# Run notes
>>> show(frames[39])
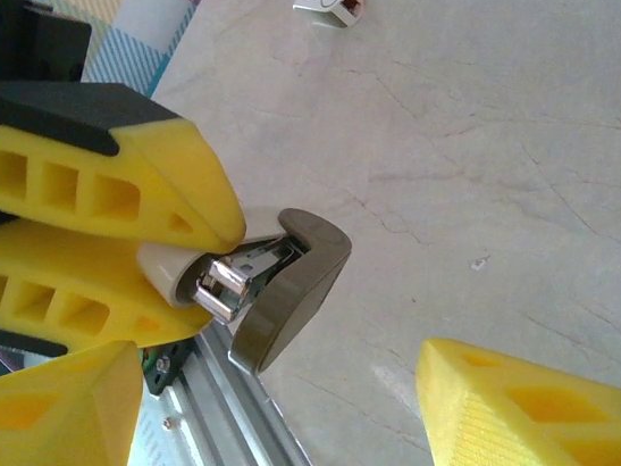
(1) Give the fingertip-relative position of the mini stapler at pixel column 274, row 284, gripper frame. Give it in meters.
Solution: left by 0.000 meters, up by 0.007 meters and forward by 0.017 meters
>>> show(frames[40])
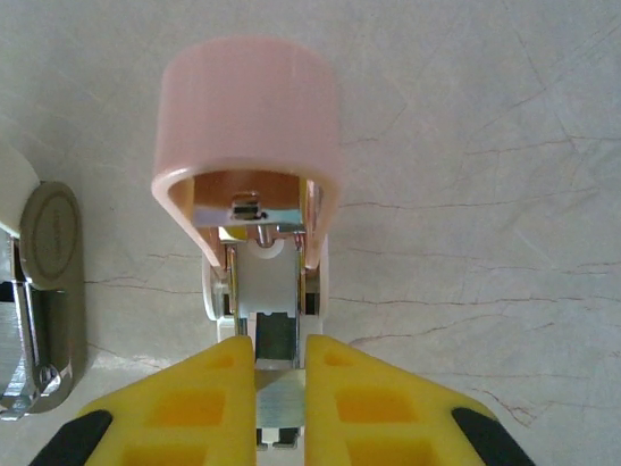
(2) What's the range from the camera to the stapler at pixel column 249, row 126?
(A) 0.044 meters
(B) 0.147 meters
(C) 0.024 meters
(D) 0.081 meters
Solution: (A) 0.044 meters
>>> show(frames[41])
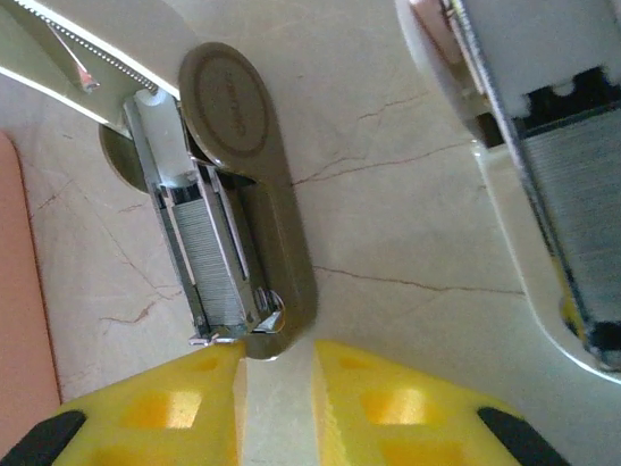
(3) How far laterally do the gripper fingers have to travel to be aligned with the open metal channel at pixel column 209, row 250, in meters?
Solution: left by 0.014 meters
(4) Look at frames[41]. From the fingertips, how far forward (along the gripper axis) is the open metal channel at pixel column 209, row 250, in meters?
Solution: 0.007 meters
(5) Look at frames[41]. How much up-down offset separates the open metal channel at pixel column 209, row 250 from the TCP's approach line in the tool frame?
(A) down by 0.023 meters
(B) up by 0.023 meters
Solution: (B) up by 0.023 meters
